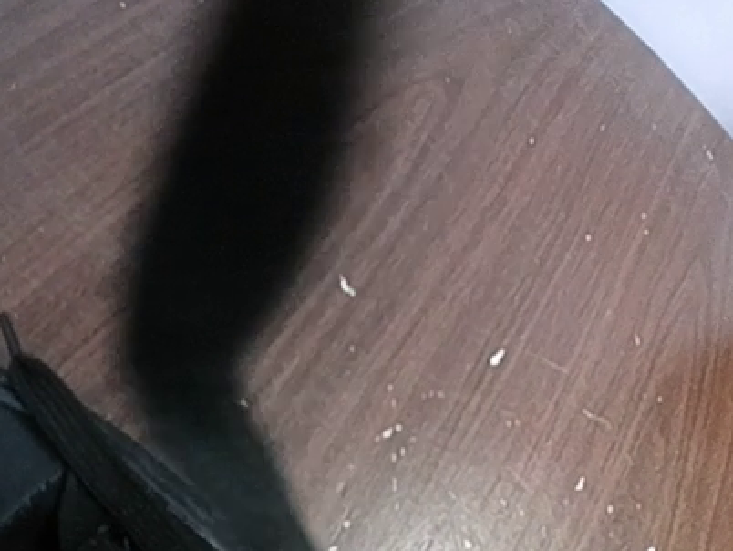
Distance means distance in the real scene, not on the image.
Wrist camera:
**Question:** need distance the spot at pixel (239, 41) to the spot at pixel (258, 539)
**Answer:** 21 cm.

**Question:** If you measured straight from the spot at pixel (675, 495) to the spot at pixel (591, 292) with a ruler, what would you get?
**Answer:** 11 cm.

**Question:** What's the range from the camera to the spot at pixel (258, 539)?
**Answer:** 17 cm.

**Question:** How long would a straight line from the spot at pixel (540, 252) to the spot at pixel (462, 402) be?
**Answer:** 9 cm.

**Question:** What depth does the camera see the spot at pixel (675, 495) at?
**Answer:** 26 cm.

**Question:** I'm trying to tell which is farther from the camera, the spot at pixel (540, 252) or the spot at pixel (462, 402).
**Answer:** The spot at pixel (540, 252).

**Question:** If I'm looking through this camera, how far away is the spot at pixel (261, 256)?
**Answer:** 22 cm.

